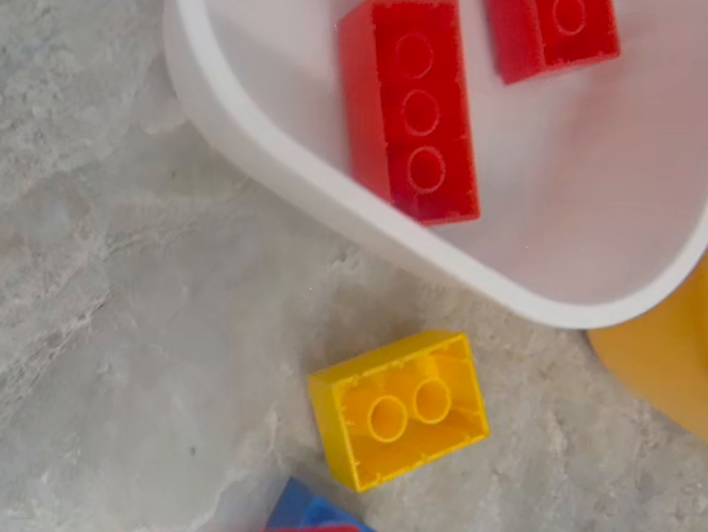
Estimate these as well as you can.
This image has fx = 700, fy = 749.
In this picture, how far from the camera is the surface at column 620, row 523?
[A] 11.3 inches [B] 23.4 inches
A
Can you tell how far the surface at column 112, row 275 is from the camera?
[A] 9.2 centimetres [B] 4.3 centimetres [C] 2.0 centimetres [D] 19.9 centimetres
D
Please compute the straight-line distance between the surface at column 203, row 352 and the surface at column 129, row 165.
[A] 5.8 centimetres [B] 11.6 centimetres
A
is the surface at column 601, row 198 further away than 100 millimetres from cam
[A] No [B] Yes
B
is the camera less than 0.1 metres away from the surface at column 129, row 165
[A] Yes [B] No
B
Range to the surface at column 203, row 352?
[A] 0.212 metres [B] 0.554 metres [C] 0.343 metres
A
